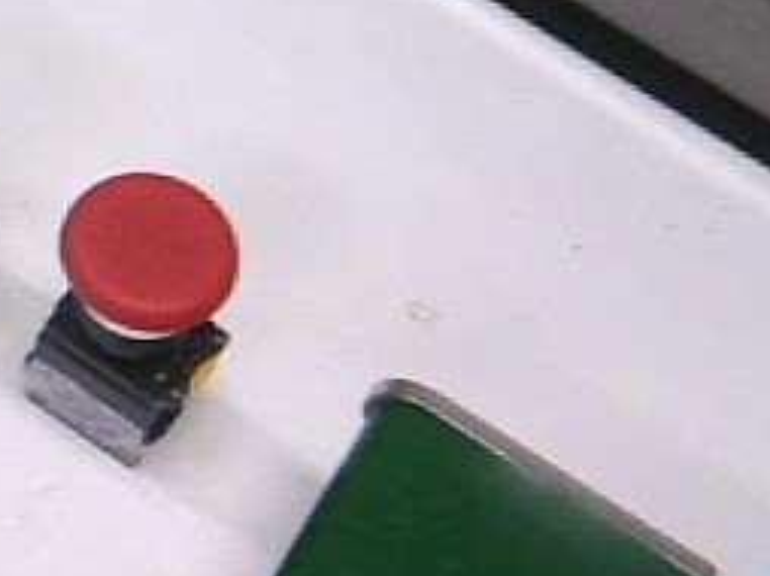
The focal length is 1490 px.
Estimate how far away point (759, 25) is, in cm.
44.5
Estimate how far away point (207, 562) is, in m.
0.366
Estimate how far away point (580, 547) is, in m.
0.315
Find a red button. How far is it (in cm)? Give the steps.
Location: (147, 244)
Edges: (62, 253), (234, 253)
Apparent size = 234 − 62 = 172 px
Actual size ≈ 3.7 cm
Depth = focal length × actual size ÷ apparent size = 1490 × 3.7 ÷ 172 = 32.1 cm
